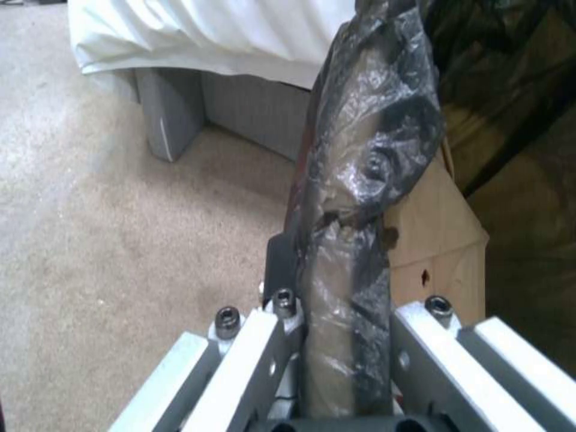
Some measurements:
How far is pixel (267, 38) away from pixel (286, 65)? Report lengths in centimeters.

approx. 3.9 centimeters

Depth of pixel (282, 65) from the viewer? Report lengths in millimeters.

approx. 413 millimeters

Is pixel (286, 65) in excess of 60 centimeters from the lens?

nope

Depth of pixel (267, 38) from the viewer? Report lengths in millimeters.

approx. 385 millimeters

